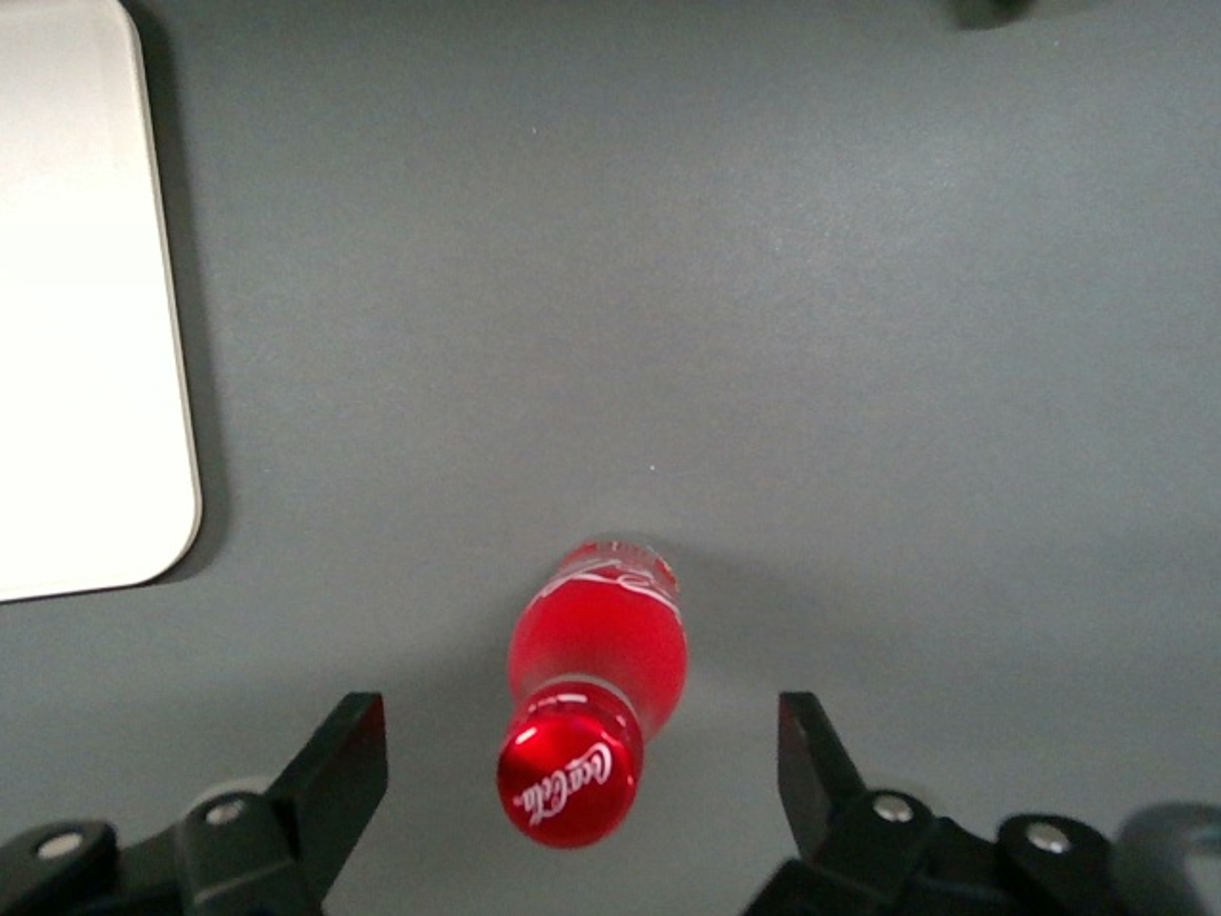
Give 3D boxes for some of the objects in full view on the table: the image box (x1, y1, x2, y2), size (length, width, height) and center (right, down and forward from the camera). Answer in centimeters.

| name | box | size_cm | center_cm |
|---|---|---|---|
| red coca-cola bottle | [498, 540, 687, 847] | [4.2, 4.2, 18.7] | [-0.1, 4.6, 22.4] |

